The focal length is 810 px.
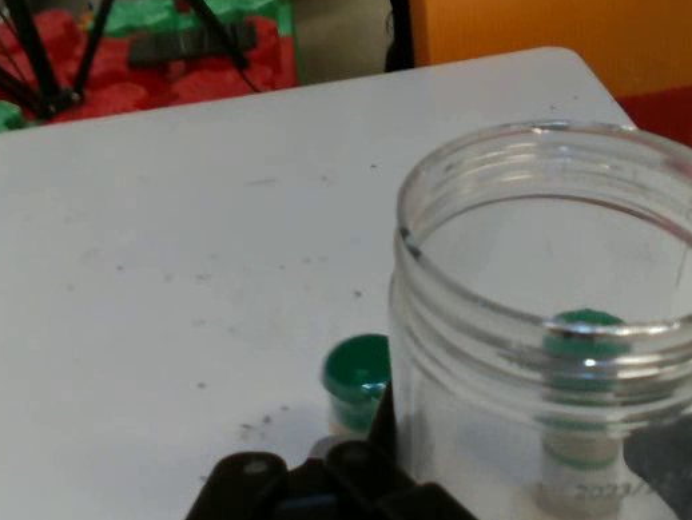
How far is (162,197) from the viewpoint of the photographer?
642 millimetres

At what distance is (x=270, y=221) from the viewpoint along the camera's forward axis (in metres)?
0.594

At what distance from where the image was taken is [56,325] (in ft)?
1.736

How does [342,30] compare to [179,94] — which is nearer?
[179,94]

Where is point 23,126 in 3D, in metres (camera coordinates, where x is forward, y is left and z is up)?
(0.937, 0.364, 0.151)

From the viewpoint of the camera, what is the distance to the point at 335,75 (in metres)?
2.108

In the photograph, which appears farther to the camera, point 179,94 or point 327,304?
point 179,94

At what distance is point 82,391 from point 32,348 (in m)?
0.061

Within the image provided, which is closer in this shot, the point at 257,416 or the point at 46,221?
the point at 257,416

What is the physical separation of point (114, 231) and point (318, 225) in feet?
0.509

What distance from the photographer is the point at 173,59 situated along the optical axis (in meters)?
0.977

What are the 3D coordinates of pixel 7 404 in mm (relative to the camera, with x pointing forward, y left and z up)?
(477, 196, -84)

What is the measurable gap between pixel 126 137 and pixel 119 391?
32.9 centimetres

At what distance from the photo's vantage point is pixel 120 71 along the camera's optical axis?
98.6 cm

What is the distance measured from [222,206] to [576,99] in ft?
1.009

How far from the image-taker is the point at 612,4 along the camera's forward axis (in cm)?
80.3

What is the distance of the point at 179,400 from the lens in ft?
1.509

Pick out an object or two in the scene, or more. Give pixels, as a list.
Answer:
- jar (579, 380)
